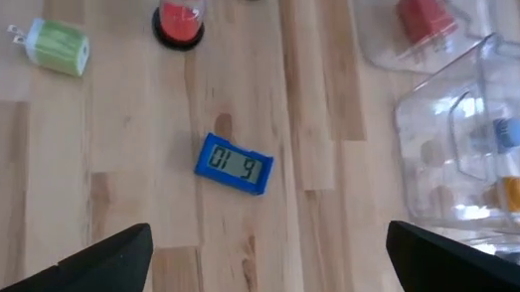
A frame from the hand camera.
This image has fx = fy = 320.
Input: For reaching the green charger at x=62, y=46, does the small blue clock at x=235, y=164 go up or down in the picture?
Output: up
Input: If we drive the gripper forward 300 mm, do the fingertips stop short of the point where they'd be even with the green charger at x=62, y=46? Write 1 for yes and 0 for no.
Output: 0
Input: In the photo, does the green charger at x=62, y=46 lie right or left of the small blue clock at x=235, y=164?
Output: left
